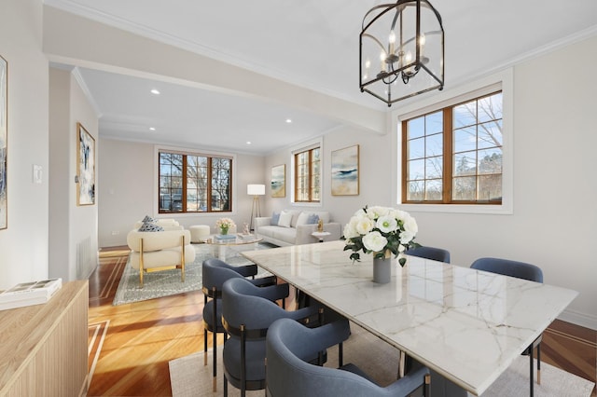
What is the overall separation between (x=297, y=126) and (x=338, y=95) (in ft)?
5.76

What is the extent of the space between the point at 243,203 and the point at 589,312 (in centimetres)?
722

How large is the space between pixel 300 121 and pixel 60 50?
3.56m

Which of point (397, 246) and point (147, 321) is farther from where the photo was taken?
point (147, 321)

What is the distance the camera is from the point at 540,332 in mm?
823

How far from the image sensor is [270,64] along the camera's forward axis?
2836mm

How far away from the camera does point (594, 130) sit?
2260 millimetres

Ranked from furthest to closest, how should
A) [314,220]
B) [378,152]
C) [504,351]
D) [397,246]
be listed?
[314,220], [378,152], [397,246], [504,351]

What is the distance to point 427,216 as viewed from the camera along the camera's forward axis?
361 cm

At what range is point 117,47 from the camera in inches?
84.3

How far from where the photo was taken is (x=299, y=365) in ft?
2.22

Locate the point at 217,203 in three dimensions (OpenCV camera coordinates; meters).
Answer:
(-2.44, 0.16, 7.61)

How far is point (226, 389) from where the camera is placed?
1395 mm

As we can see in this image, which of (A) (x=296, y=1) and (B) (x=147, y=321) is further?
(B) (x=147, y=321)

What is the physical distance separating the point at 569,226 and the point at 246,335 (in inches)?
122

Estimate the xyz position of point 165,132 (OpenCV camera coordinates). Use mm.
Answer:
(-3058, -1513, 5785)

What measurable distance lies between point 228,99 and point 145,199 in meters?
4.12

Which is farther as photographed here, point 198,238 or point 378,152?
point 198,238

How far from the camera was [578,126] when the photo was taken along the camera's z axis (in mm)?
2342

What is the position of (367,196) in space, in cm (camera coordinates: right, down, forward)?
(124, -4, 457)

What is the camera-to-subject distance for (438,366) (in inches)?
26.4

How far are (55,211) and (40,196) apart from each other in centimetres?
123

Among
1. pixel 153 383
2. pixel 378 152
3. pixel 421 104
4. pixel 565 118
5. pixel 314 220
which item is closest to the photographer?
pixel 153 383
